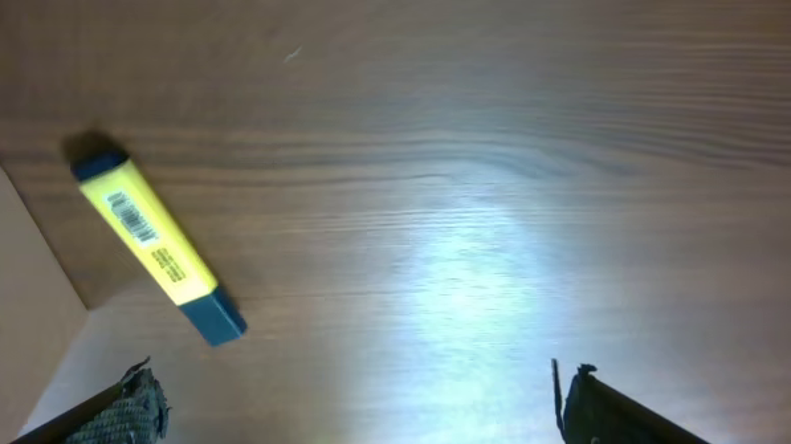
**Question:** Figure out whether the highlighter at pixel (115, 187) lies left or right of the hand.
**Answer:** Left

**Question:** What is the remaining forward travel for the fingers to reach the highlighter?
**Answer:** 11.0 centimeters

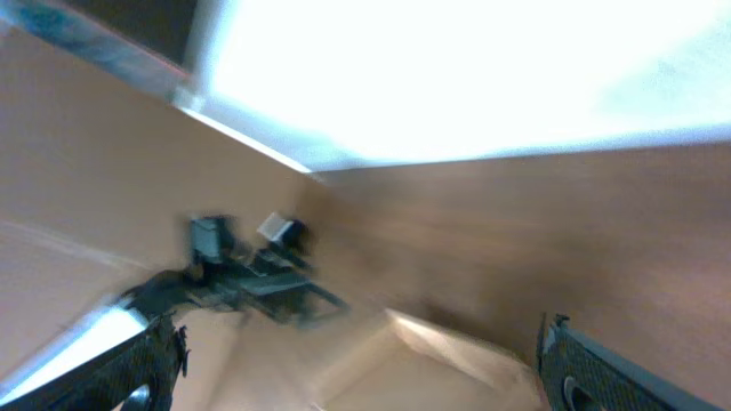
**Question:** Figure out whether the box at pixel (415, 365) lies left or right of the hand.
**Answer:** Right

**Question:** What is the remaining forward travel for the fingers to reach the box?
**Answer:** 24.0 centimeters

